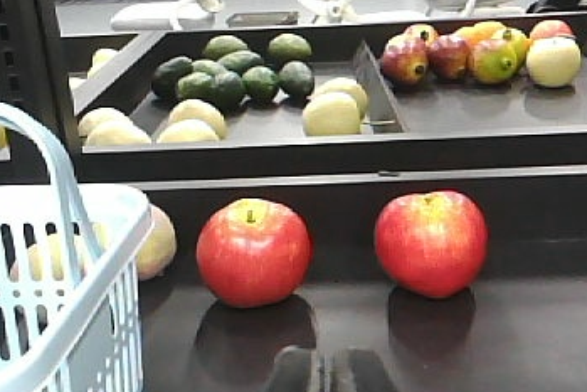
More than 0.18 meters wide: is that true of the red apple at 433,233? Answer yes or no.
no
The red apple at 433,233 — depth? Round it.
0.68 meters
